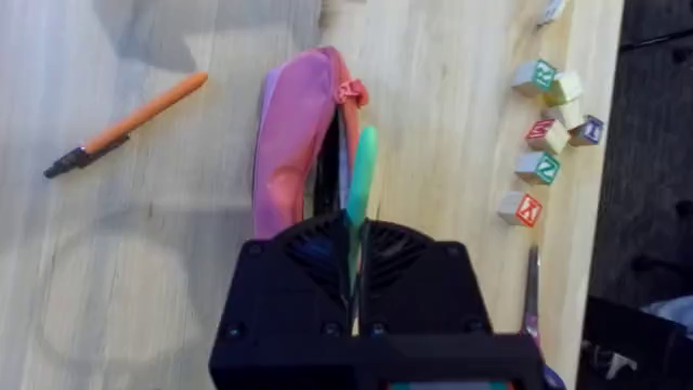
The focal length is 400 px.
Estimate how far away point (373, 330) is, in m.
0.128
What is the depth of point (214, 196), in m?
0.355
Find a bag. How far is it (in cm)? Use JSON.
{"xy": [314, 101], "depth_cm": 29.9}
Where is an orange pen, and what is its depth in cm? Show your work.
Location: (109, 140)
Edges: (49, 177), (207, 77)
Size in the image = sqrt((207 - 49)^2 + (177 - 77)^2) = 187 px
True size ≈ 14.5 cm
Distance = focal length * true size / size in the image = 400 * 14.5 / 187 = 31.0 cm
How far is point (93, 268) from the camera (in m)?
0.324
